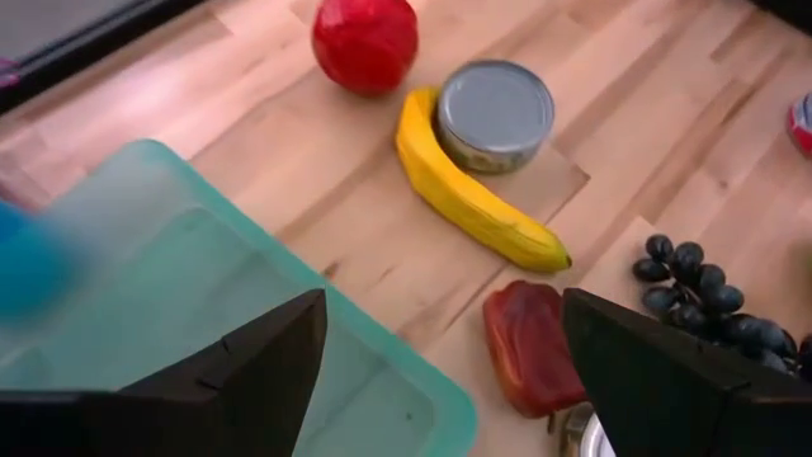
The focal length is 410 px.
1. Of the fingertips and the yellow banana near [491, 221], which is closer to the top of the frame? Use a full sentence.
The yellow banana near [491, 221] is closer to the top edge than the fingertips.
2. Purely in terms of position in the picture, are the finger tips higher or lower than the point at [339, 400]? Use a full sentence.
The finger tips are higher in the picture.
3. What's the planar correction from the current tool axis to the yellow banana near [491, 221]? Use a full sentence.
The in-plane displacement from the gripper axis to the yellow banana near [491, 221] amounts to 4.3 cm right and 3.1 cm down.
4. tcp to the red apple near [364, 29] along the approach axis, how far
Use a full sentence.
The remaining forward travel before the fingers are even with the red apple near [364, 29] is 21.1 cm.
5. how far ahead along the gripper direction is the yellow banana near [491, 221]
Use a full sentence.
The remaining forward travel before the fingers are even with the yellow banana near [491, 221] is 16.2 cm.
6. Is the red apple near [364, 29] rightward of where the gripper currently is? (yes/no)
no
